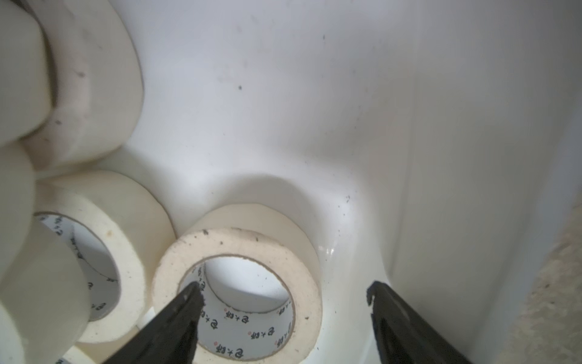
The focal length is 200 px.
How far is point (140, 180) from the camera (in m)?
0.16
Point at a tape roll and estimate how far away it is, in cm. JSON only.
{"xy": [95, 207], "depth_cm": 12.6}
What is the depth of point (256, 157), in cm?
14.5
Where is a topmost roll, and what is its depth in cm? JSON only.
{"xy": [91, 122], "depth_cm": 11.5}
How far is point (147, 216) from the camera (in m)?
0.15
